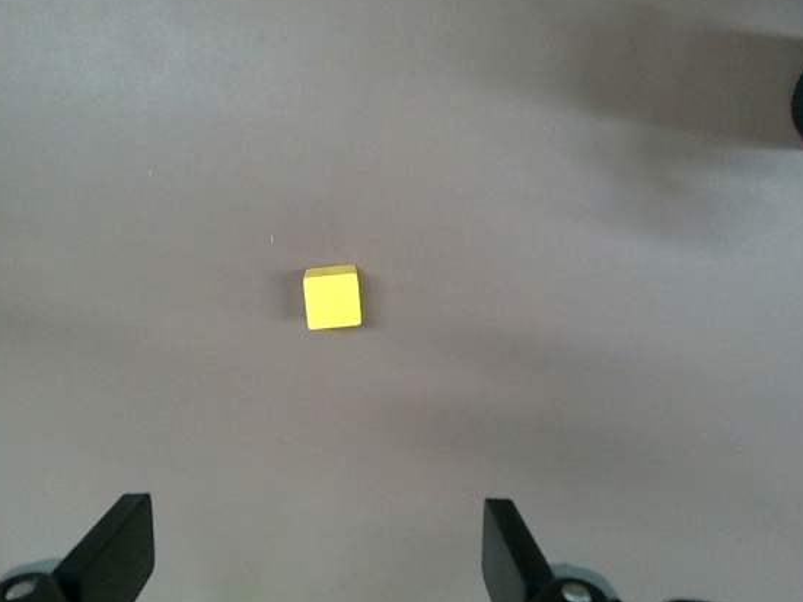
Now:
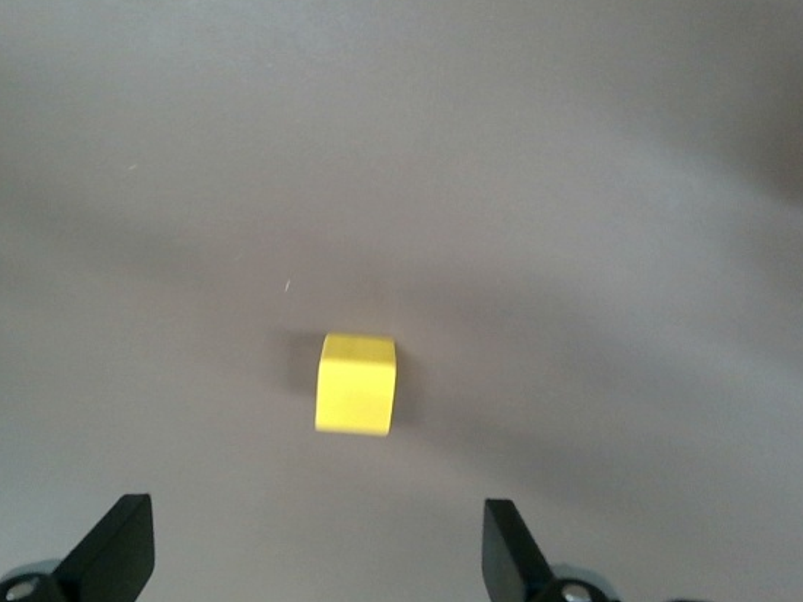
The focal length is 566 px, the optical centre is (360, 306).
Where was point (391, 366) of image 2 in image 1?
[354, 274]
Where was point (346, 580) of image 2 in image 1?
[355, 465]
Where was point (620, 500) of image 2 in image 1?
[545, 360]
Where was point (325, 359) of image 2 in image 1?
[307, 278]
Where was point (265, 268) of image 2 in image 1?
[256, 228]
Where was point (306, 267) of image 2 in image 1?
[285, 221]
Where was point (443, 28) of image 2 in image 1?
[349, 41]
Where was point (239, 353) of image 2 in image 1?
[246, 294]
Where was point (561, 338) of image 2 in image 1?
[474, 242]
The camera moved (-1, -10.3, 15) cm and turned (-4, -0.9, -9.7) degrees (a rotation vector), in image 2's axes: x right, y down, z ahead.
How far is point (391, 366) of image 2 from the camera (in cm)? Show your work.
Match in image 1: (354, 274)
Lens distortion: small
Without the rotation = (354, 274) rotated by (4, 0.9, 9.7) degrees = (372, 235)
Parallax in y = 235 − 366 = -131 px
Pixels from centre = 235 − 306 = -71 px
Depth = (focal length × move down − pixels from centre × move ahead) ÷ parallax = (566 × (-10.3) − (-71) × 15) ÷ (-131) = (-5829.8 − (-1065)) ÷ (-131) = -4764.8 ÷ (-131) = 36.4 cm
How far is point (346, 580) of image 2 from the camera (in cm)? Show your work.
Match in image 1: (355, 465)
Lens distortion: small
Without the rotation = (355, 465) rotated by (4, 0.9, 9.7) degrees = (341, 421)
Parallax in y = 421 − 580 = -159 px
Pixels from centre = 421 − 306 = 115 px
Depth = (focal length × move down − pixels from centre × move ahead) ÷ parallax = (566 × (-10.3) − 115 × 15) ÷ (-159) = (-5829.8 − 1725) ÷ (-159) = -7554.8 ÷ (-159) = 47.5 cm
